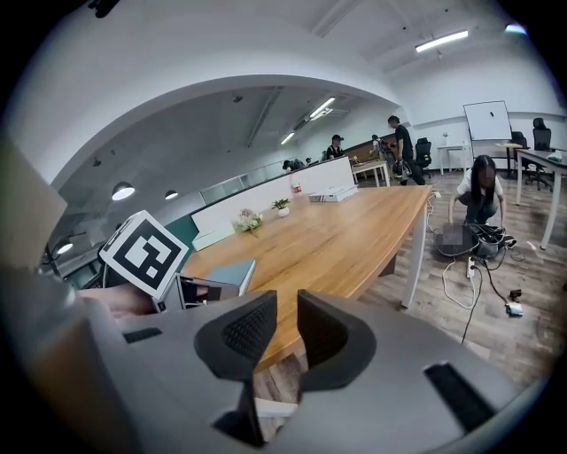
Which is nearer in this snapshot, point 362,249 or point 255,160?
point 362,249

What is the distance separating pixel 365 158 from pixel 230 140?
4965 mm

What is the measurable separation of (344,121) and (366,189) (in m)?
5.267

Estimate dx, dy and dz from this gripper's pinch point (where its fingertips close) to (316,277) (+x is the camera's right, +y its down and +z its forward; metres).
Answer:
(0.059, 0.037, 0.118)

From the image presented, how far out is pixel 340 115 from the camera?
4012 millimetres

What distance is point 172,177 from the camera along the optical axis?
3.912 m

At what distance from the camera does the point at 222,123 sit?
3256 mm

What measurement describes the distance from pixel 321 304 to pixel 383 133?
17.148ft

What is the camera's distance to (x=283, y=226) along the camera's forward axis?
54.4 centimetres

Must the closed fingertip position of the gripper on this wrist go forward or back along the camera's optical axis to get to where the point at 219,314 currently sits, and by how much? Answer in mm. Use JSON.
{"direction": "back", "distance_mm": 45}

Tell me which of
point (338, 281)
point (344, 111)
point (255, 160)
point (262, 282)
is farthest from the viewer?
point (255, 160)

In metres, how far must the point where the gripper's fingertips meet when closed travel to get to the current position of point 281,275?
0.163

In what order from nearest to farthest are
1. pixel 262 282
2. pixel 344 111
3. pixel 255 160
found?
pixel 262 282, pixel 344 111, pixel 255 160

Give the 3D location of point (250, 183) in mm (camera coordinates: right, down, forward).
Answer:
(-1551, -1781, 5392)

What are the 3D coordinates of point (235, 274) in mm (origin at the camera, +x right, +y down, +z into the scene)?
(-130, 122, 312)

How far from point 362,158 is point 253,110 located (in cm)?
393.8

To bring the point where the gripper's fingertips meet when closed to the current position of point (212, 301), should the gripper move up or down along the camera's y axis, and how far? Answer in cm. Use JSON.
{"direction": "down", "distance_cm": 5.0}

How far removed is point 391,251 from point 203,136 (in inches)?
202.08

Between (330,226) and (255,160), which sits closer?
(330,226)

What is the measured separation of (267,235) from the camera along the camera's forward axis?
0.515m

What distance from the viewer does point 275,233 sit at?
497 mm

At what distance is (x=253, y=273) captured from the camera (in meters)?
0.301

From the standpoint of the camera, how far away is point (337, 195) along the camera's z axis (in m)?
0.599

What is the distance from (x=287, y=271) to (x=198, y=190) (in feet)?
18.193

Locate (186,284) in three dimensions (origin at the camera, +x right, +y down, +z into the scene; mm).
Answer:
(-119, 69, 130)

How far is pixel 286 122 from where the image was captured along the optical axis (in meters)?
4.510
